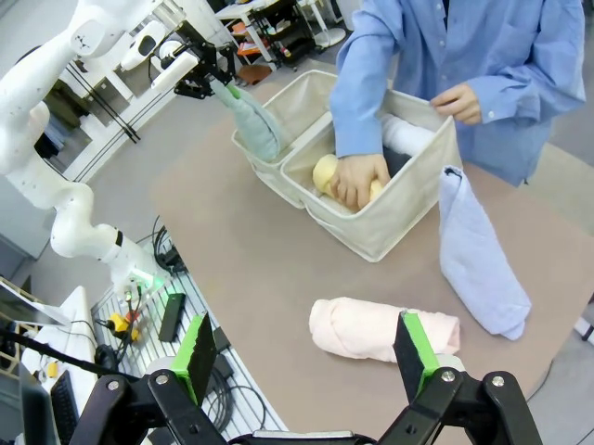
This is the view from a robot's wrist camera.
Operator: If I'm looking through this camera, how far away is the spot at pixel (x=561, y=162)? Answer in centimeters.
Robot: 139.3 cm
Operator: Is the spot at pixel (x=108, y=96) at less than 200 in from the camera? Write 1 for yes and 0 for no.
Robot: 1
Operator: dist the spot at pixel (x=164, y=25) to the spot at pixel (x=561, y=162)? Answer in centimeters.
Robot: 189.0 cm
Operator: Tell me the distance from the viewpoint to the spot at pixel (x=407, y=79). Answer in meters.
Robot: 0.692 m
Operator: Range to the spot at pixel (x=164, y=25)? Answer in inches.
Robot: 16.1 in
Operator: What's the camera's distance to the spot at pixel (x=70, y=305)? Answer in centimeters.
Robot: 111.8 cm
